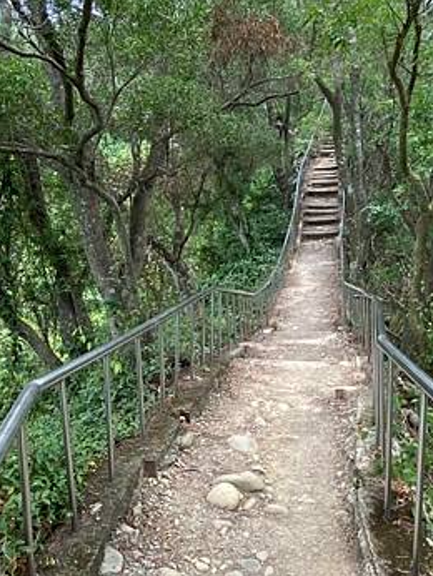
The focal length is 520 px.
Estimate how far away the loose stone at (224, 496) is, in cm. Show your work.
Edges: (206, 496), (242, 496)
Physical size ≈ 19.5 cm
Apparent size = 242 - 206 = 36 px
Depth = focal length * physical size / apparent size = 520 * 19.5 / 36 = 281.7 cm
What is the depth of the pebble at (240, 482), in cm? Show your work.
Edges: (216, 482), (265, 482)
Physical size ≈ 28.2 cm
Apparent size = 265 - 216 = 49 px
Depth = focal length * physical size / apparent size = 520 * 28.2 / 49 = 299.3 cm
